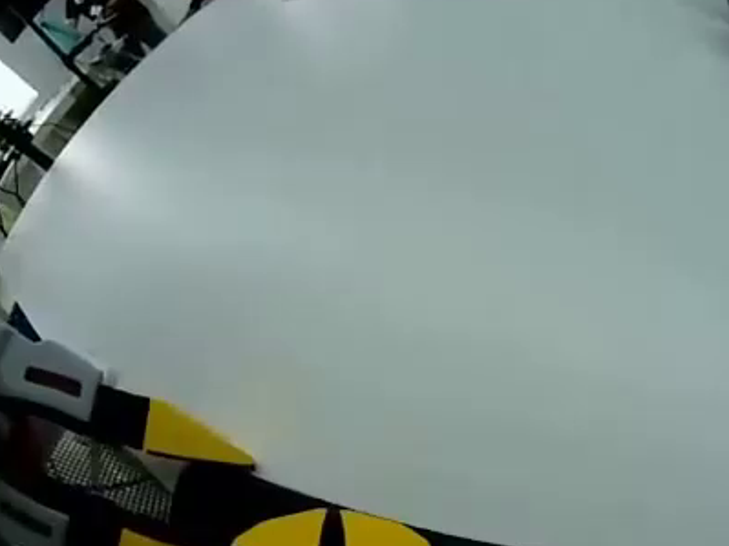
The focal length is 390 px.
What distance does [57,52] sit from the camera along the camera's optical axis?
1.095 m

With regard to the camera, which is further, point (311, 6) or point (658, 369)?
point (311, 6)

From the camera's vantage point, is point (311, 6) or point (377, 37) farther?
point (311, 6)

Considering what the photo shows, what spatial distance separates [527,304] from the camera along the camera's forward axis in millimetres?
149

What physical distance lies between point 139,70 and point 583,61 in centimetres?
83.8

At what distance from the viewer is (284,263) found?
0.204 meters

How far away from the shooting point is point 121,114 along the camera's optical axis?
1.701 ft

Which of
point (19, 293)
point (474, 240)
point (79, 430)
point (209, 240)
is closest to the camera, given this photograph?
point (79, 430)

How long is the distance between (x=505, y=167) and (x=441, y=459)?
144 mm

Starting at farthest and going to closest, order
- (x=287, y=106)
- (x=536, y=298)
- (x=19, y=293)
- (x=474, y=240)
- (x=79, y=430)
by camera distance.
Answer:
(x=19, y=293) > (x=287, y=106) > (x=474, y=240) > (x=536, y=298) > (x=79, y=430)

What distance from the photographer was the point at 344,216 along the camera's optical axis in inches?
8.12

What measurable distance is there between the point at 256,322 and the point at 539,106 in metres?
0.206

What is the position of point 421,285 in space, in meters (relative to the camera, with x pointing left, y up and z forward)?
(-0.025, -0.005, 0.170)

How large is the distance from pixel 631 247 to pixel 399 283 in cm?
11.1

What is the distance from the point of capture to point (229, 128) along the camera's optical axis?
311 millimetres

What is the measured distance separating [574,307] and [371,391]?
0.300 feet

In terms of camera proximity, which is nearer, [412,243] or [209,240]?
[412,243]

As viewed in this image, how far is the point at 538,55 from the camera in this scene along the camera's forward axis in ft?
0.746

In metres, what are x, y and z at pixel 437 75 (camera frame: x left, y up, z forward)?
(-0.054, 0.141, 0.247)

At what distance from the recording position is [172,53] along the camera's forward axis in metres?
0.595

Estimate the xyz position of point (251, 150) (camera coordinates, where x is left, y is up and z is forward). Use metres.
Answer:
(0.084, 0.095, 0.276)

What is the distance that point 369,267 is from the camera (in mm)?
184

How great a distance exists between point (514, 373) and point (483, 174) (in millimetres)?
103
